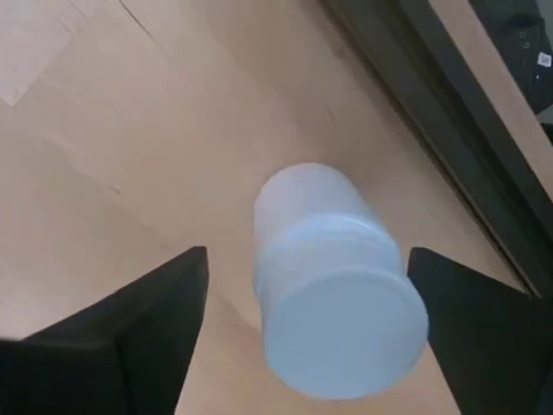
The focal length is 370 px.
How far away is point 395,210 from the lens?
0.149 meters

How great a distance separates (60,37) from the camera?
0.120 m

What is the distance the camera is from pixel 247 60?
0.412 feet

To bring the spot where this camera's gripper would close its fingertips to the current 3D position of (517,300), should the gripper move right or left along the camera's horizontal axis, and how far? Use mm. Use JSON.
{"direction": "right", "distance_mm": 36}

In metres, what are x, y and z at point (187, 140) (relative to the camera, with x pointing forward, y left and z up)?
(0.135, 0.032, 0.024)

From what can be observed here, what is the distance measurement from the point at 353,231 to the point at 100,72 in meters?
0.099

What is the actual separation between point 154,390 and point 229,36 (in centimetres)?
10.5

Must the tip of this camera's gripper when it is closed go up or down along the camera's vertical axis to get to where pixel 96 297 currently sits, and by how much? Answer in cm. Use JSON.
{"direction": "down", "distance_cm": 2.0}

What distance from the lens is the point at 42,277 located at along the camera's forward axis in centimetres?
15.3

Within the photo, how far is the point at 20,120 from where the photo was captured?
129 millimetres

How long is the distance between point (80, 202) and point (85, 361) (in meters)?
0.106

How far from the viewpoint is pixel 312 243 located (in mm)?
89

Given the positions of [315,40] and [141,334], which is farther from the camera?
[315,40]

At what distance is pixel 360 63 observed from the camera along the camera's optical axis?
127mm

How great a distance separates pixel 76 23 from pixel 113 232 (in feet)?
0.245

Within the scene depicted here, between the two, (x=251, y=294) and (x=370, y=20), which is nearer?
(x=370, y=20)

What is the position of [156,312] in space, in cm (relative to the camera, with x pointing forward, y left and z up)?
(7.1, 2.3, -2.0)

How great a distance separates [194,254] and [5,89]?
9.3 centimetres

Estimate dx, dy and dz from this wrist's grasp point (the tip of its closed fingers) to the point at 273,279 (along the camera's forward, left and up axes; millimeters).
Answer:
(-23, 10, 2)

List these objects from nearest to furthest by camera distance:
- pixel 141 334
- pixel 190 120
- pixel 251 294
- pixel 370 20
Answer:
1. pixel 141 334
2. pixel 370 20
3. pixel 190 120
4. pixel 251 294

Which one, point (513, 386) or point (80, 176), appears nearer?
point (513, 386)

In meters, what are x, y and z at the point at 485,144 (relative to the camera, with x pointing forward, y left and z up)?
(0.125, -0.070, 0.021)

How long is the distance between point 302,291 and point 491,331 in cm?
3.6

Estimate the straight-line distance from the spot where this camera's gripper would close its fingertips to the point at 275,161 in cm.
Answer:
4.7

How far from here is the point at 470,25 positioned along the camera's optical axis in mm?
120

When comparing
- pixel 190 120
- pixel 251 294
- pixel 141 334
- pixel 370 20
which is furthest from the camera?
pixel 251 294

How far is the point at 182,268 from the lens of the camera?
0.285ft
